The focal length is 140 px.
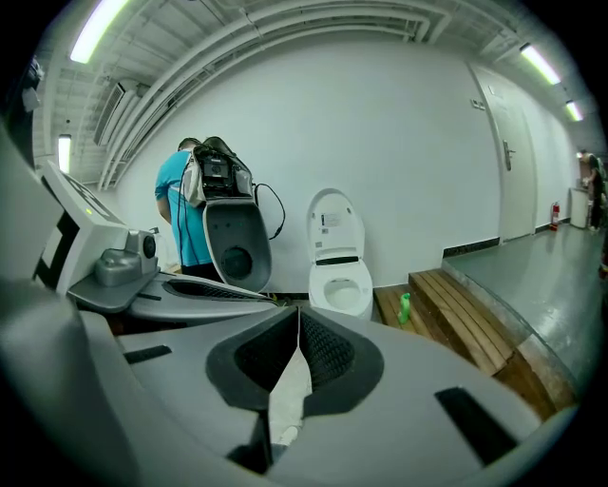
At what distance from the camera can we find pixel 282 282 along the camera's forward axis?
1.332 metres

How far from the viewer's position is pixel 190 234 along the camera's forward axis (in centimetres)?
54.5

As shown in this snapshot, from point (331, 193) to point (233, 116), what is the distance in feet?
3.710

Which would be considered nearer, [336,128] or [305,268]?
[336,128]

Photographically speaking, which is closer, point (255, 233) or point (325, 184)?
point (255, 233)

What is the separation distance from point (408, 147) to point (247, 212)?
122.4cm

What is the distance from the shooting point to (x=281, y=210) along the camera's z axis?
3.704ft

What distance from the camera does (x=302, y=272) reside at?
125.7 cm

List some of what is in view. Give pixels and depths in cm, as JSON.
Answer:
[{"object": "toilet", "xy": [339, 264], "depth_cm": 94.4}]

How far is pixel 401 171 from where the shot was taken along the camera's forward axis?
2.903 ft

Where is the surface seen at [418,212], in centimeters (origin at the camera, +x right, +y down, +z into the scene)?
(91.2, -21.1, 93.4)

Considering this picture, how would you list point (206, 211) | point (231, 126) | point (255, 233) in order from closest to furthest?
point (206, 211) < point (255, 233) < point (231, 126)

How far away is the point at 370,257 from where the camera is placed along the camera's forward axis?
1109 mm

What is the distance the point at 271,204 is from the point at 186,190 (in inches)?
26.59

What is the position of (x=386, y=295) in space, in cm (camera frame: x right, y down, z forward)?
(69.8, 46.4, 104.8)

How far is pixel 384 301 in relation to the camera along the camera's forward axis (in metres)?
0.992

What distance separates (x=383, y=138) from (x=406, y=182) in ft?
1.207

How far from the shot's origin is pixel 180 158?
1.596 feet
